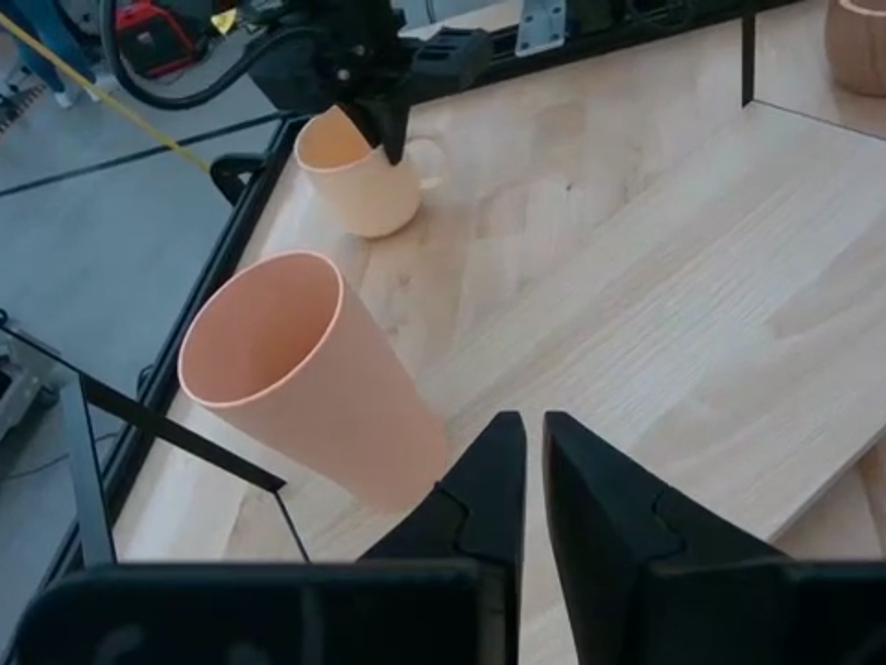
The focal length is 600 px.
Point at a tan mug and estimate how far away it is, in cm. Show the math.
Location: (370, 191)
Edges: (295, 154), (419, 196)
Apparent size = √((419 - 295)² + (196 - 154)²) = 131 px
Physical size ≈ 10.5 cm
Depth = focal length × physical size / apparent size = 600 × 10.5 / 131 = 48.1 cm
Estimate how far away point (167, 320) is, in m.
2.104
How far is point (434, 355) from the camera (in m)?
0.427
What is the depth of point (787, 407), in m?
0.274
